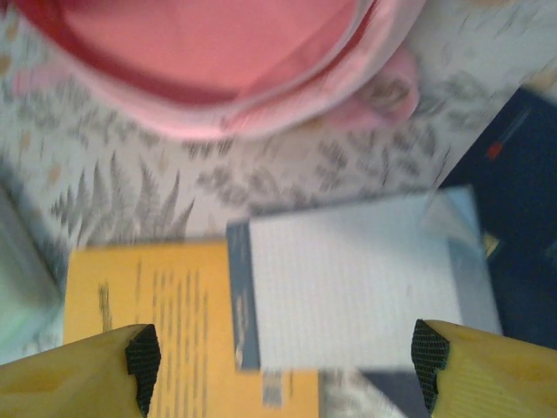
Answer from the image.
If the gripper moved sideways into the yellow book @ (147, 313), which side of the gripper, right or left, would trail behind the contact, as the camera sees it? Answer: Right
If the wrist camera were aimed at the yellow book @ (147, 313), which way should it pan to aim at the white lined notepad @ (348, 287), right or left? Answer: Right
